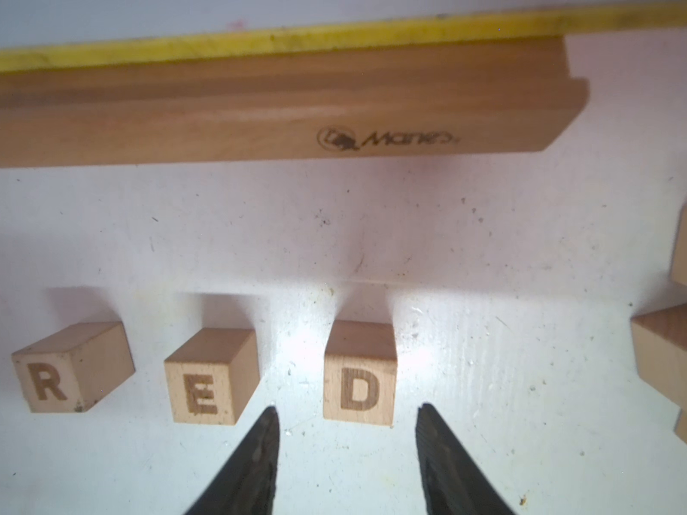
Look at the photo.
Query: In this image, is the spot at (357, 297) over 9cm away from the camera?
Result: Yep.
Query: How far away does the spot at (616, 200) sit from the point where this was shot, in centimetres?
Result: 11.9
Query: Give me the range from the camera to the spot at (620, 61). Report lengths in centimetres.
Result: 10.9
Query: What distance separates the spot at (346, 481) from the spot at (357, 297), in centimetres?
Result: 10.5
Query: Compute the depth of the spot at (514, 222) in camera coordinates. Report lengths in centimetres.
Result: 12.7
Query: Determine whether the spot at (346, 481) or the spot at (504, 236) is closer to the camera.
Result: spot at (504, 236)
